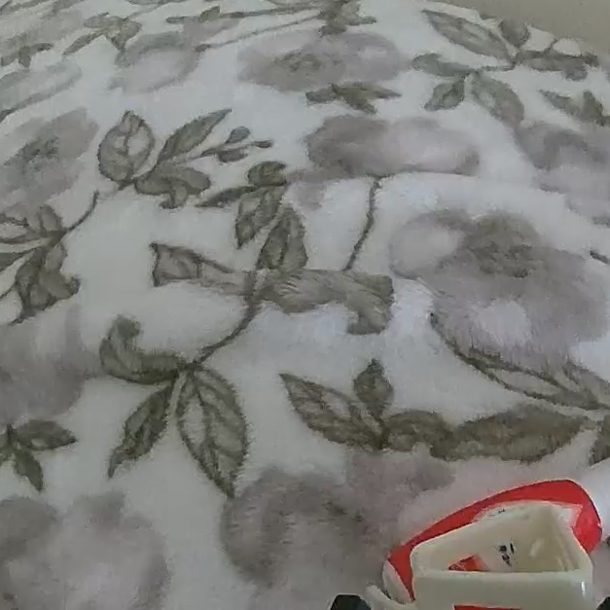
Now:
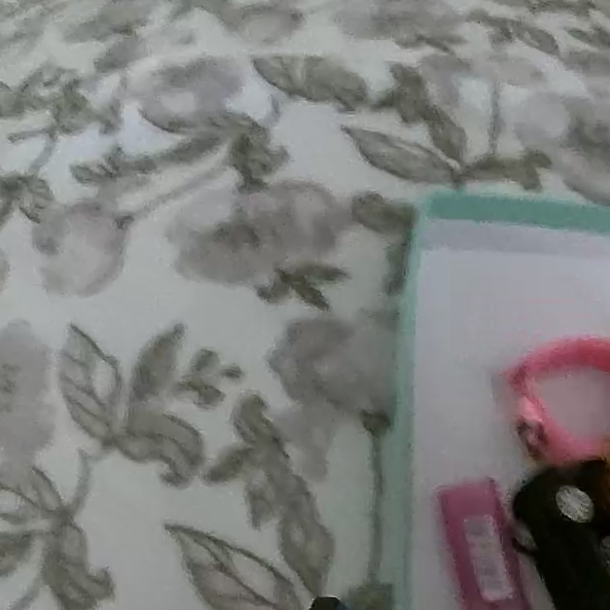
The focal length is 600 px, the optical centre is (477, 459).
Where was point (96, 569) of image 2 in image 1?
out of view
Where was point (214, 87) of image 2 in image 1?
[560, 311]
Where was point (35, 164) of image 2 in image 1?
[211, 347]
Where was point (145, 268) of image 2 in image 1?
out of view
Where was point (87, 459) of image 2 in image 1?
out of view
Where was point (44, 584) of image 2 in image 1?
out of view
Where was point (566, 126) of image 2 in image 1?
out of view
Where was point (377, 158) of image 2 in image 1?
out of view
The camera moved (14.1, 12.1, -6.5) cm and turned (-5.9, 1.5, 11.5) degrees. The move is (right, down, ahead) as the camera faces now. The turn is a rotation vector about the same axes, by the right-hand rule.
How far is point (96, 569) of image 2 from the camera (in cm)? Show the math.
Match in image 1: out of view, so can't triangulate
Estimated depth ≈ 17.5 cm
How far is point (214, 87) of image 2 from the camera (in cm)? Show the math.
Match in image 1: (560, 311)
Lens distortion: too large to triangulate
Estimated depth ≈ 23.7 cm
